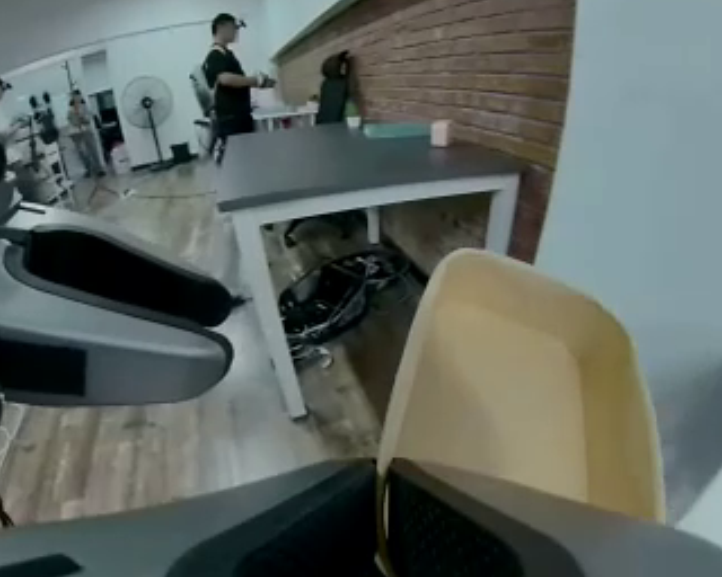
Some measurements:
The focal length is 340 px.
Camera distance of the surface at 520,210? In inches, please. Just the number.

37.4

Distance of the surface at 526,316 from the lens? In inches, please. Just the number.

6.9

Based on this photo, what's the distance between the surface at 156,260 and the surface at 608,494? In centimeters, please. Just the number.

24.0

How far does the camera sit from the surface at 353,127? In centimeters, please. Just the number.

150.2

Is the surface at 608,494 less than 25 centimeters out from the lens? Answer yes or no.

Yes.

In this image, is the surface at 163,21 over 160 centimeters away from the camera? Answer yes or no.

Yes.

